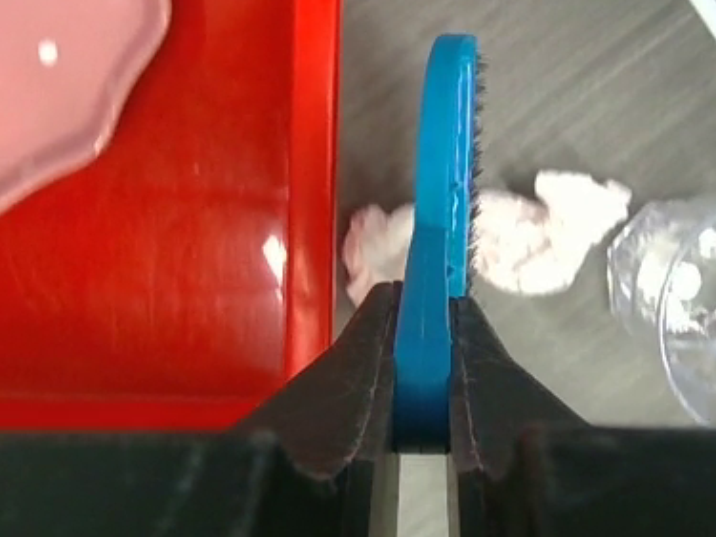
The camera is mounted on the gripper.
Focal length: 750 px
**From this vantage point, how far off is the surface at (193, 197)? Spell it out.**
thirty centimetres

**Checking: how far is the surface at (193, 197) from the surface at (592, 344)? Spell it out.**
seventeen centimetres

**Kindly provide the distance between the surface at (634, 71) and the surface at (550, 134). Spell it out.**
four centimetres

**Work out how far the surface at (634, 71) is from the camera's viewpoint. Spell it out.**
twenty-nine centimetres

